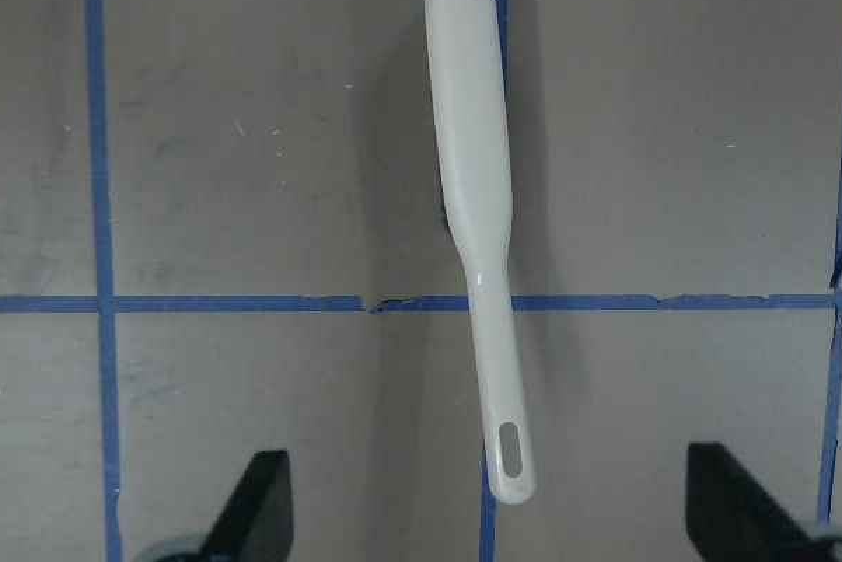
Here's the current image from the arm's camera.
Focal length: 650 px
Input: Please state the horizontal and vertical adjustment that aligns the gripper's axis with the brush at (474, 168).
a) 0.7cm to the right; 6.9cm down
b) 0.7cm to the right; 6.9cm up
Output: b)
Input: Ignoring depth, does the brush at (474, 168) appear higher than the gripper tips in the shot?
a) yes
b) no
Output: a)
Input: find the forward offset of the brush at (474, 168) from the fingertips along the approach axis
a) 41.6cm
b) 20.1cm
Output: b)
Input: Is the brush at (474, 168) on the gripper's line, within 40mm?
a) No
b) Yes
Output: a)
